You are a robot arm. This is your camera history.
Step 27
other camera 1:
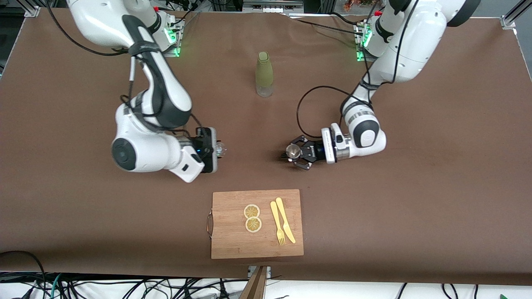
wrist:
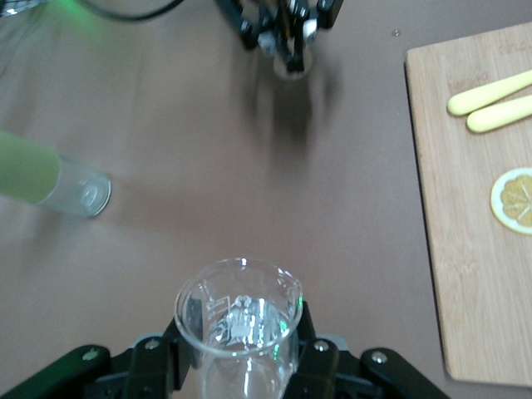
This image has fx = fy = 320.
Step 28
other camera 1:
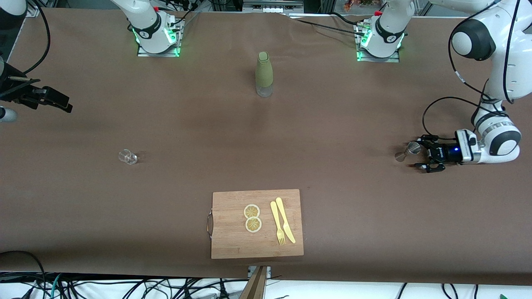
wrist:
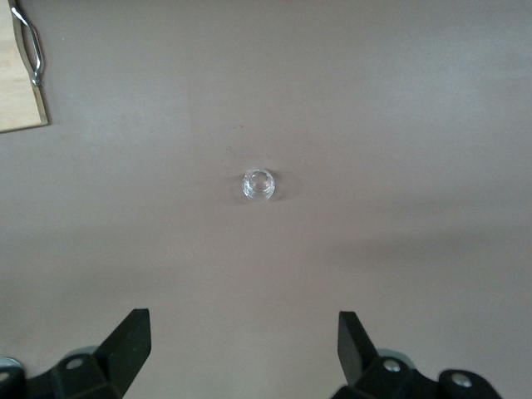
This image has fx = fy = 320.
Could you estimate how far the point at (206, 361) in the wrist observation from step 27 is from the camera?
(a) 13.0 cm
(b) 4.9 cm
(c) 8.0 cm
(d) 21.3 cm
a
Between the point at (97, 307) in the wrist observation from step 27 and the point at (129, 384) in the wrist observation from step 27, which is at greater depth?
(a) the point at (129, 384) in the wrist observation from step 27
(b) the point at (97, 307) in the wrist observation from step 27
b
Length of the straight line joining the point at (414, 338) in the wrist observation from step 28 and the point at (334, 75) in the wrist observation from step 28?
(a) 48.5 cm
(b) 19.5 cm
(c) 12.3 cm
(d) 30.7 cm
a
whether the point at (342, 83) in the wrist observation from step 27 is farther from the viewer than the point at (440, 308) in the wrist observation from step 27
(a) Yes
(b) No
a
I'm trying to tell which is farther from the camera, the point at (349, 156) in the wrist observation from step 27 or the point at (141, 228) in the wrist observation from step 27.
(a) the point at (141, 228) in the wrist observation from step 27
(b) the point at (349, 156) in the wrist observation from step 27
a
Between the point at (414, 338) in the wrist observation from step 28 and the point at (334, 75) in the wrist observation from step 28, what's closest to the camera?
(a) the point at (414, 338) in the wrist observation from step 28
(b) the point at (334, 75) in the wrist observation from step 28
b
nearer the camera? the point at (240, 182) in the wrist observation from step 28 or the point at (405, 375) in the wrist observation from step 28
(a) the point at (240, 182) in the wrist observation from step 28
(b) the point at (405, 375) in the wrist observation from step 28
b
